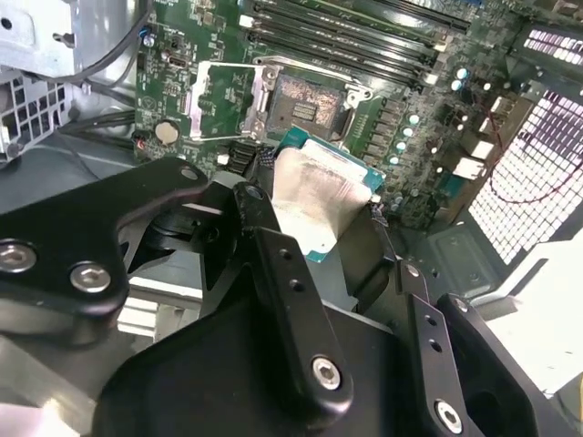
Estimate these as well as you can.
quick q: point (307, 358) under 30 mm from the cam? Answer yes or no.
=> No.
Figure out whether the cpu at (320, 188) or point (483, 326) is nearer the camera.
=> Point (483, 326) is nearer.
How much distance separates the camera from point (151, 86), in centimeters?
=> I'd say 30.4 cm.
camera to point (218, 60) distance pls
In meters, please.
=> Close to 0.291 m.
